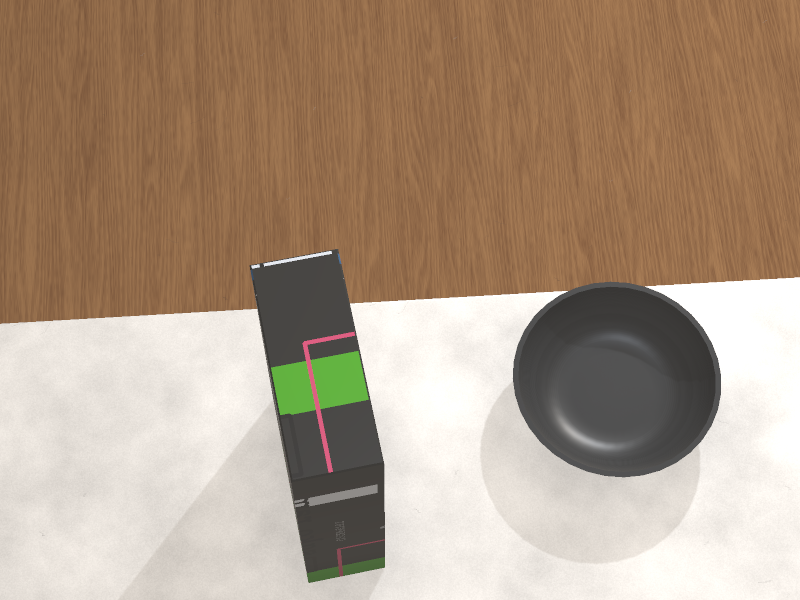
The box at 323,413 closer than 30 cm to the lens? True or false?
false
Pixel 368,351 closer than 40 cm to the lens? True or false?
false
Pixel 460,363 closer than 50 cm to the lens? True or false?
false
